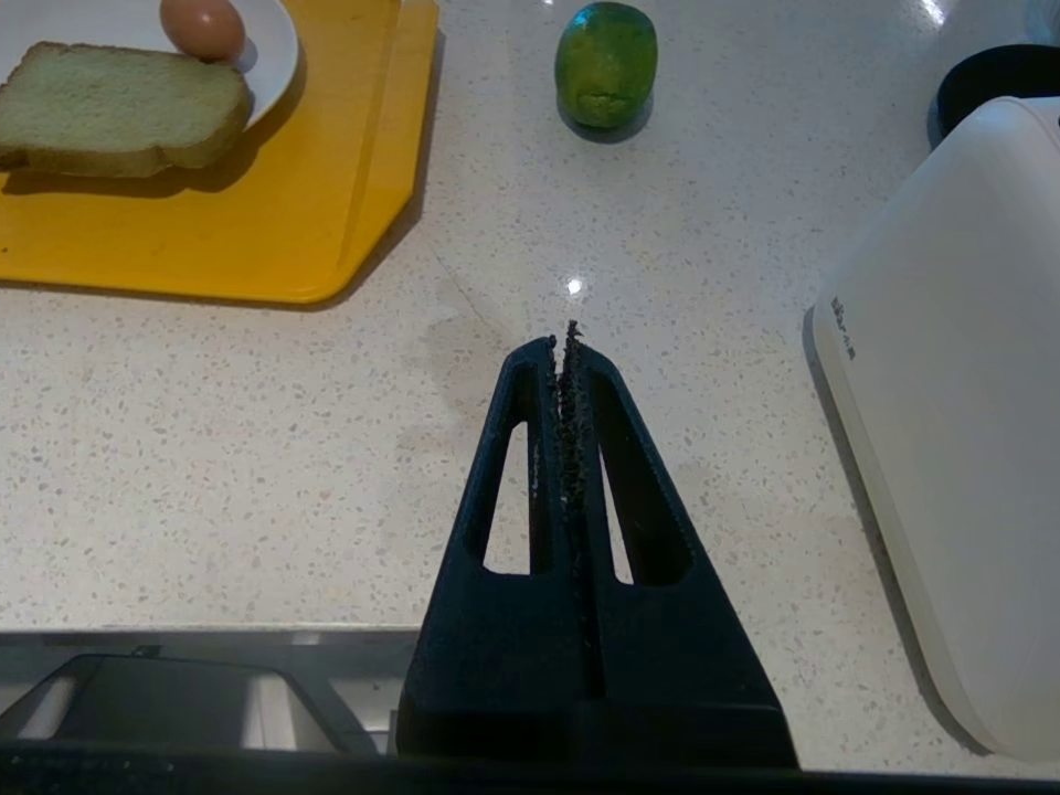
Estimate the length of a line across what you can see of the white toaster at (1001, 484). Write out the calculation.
Actual size ~ 24.7 cm
Edge pixels: (1001, 96), (1001, 752)
Size in pixels = 752 - 96 = 656 px
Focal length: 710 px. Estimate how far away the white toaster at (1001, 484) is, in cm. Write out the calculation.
Distance = focal length * actual size / size in pixels = 710 * 24.7 / 656 = 26.7 cm
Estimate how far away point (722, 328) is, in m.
0.394
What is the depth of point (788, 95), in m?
0.489
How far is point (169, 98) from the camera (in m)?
0.400
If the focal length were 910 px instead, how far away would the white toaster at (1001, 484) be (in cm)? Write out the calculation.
Distance = focal length * actual size / size in pixels = 910 * 24.7 / 656 = 34.3 cm
